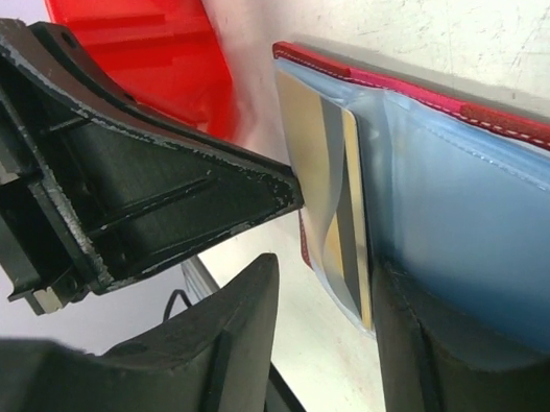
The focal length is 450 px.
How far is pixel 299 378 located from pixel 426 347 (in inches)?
10.17

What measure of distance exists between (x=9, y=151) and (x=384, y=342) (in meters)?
0.133

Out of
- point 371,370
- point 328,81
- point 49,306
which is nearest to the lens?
point 328,81

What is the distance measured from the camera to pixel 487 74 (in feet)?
0.302

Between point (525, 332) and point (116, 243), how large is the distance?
0.148 meters

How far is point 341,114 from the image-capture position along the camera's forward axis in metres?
0.129

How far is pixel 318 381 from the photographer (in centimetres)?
27.4

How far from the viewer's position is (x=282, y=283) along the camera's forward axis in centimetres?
28.4

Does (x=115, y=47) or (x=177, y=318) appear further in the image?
(x=115, y=47)

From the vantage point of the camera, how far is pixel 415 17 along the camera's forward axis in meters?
0.108

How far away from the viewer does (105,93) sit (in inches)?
7.31

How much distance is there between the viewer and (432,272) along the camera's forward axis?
0.377ft

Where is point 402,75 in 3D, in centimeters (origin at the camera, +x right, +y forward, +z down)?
(3.5, 12.0, -3.5)

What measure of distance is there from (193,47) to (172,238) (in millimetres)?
123

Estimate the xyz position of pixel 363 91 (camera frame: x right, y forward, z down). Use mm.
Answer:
(25, 125, -32)

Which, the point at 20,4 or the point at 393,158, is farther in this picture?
the point at 20,4

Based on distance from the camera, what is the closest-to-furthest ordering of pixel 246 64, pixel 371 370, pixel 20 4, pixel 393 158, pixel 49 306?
pixel 393 158
pixel 49 306
pixel 371 370
pixel 246 64
pixel 20 4

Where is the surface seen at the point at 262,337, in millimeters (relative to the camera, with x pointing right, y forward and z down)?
(-3, 118, 34)

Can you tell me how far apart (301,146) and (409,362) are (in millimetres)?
100

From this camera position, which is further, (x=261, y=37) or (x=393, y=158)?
(x=261, y=37)

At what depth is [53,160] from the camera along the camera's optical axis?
0.552 ft

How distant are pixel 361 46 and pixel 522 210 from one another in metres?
0.074

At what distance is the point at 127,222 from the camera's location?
18.3 centimetres
